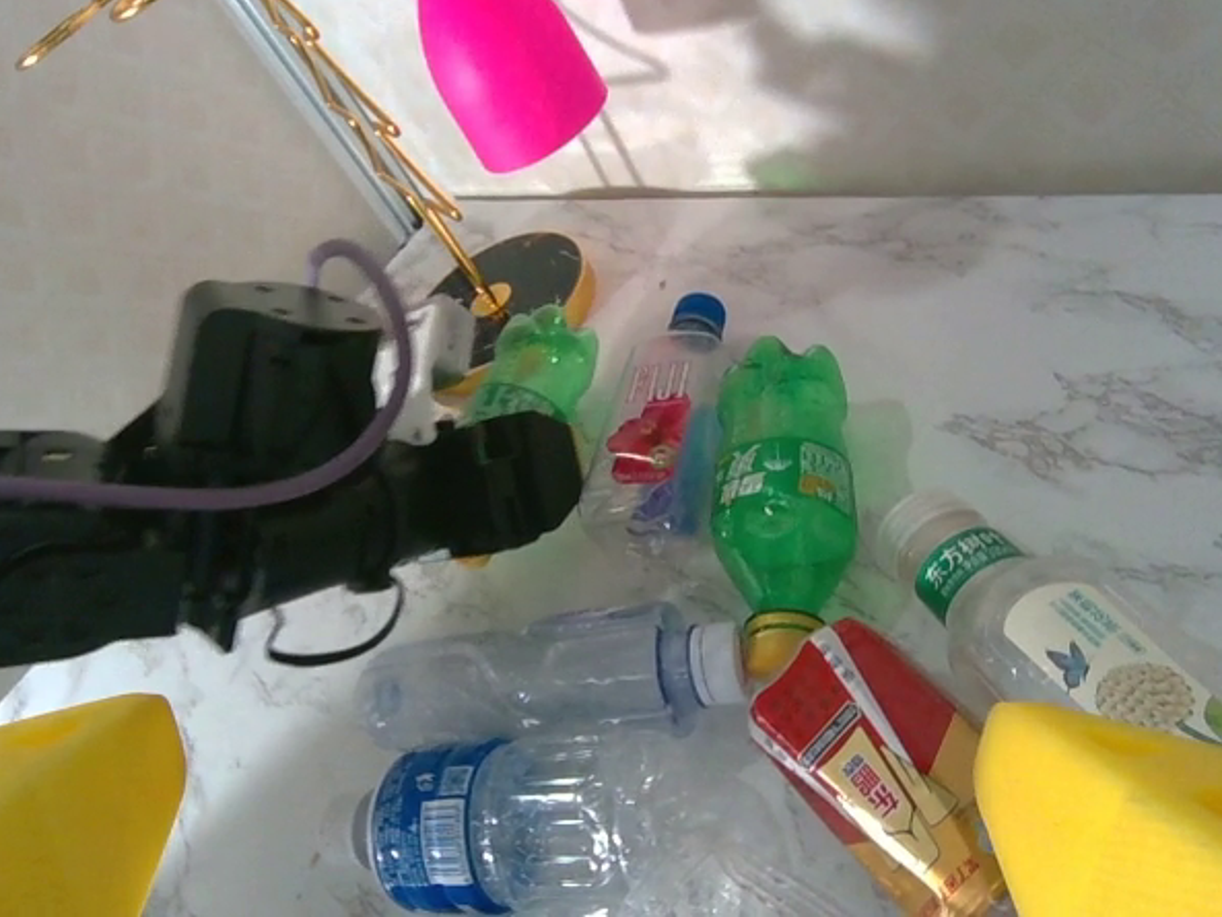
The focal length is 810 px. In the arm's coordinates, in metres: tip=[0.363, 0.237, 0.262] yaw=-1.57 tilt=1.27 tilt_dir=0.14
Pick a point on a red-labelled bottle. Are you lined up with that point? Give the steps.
Red-labelled bottle: at (864, 755)
Going straight down, the gripper lands: below the picture
Gap right in the picture: about 0.012 m
Gap up in the picture: about 0.072 m
Picture right, in the arm's axes = (cos(yaw), sin(yaw)) = (cos(-1.57), sin(-1.57)) = (0.001, -1.000)
Picture up, in the arm's axes = (-sin(yaw), cos(yaw)) = (1.000, 0.001)
Move = gap right * picture right + gap up * picture up = 0.012 * (0.001, -1.000) + 0.072 * (1.000, 0.001) = (0.072, -0.012) m
Goal = tip + move = (0.363, 0.237) + (0.072, -0.012) = (0.435, 0.225) m
Length of the move = sqrt(0.072^2 + (-0.012)^2) = 0.073 m
Lined up (within 0.02 m)? 0.073 >= 0.02, so no
